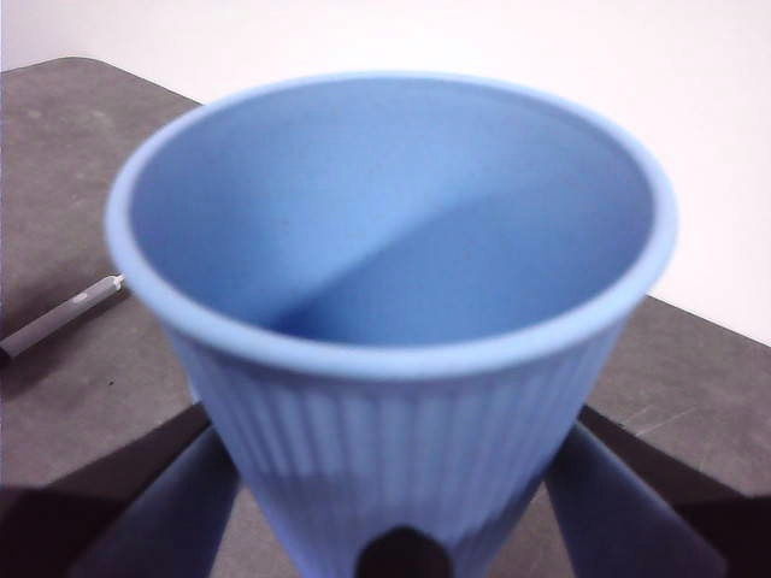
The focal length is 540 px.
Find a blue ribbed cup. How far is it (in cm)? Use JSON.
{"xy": [392, 267], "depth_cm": 12.6}
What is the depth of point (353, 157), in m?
0.11
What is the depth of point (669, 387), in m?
0.68
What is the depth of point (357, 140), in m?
0.11
